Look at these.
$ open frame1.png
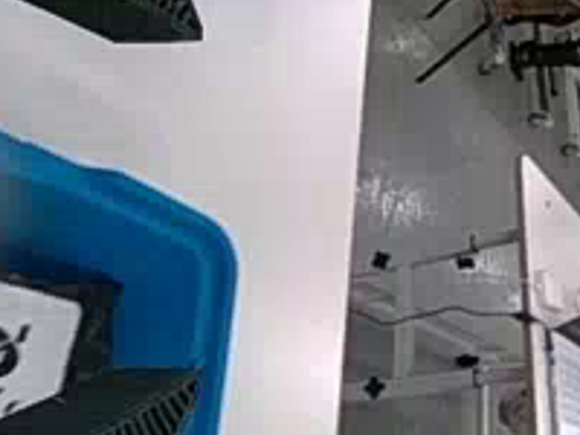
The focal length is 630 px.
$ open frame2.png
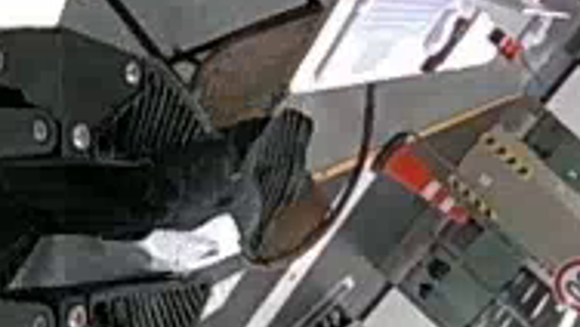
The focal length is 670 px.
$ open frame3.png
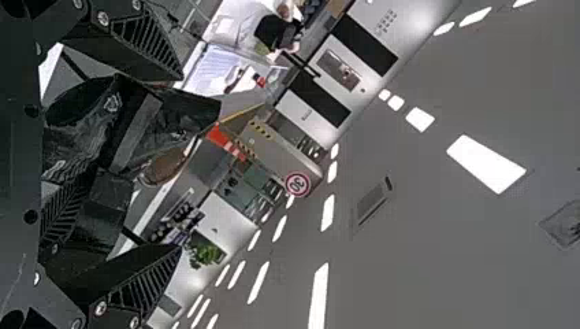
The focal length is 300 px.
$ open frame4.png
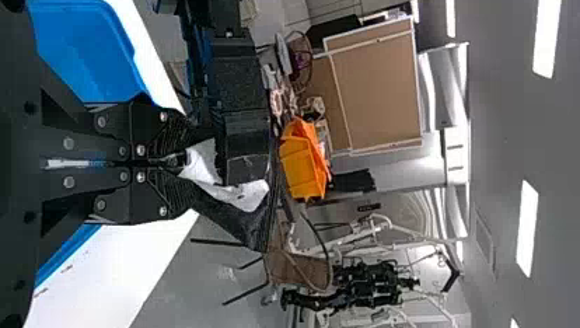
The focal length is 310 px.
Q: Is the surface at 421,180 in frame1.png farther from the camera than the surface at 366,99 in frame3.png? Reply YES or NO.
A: NO
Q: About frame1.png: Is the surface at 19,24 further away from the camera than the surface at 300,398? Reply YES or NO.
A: NO
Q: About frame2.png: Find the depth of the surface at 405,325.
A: 10.53 m
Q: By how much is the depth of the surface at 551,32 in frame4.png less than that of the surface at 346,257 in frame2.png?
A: 5.59 m
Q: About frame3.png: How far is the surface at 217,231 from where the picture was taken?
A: 10.31 m
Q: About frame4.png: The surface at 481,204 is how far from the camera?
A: 4.45 m
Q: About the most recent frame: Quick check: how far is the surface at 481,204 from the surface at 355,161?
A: 2.01 m
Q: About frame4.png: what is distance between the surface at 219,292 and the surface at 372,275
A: 1.47 m
